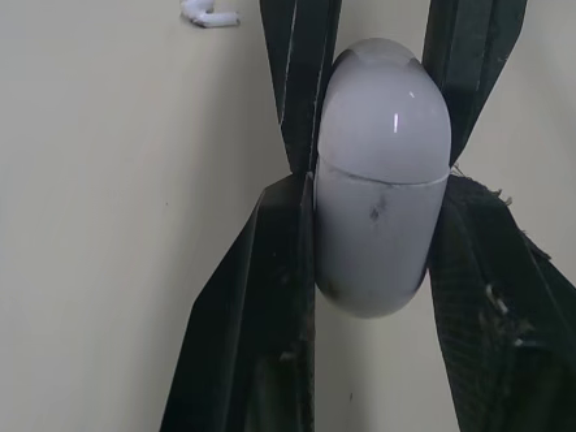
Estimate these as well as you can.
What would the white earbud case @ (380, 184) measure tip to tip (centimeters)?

4.8 centimeters

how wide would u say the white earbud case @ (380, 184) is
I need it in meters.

0.019 meters

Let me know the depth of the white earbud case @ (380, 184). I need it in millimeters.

72 millimeters

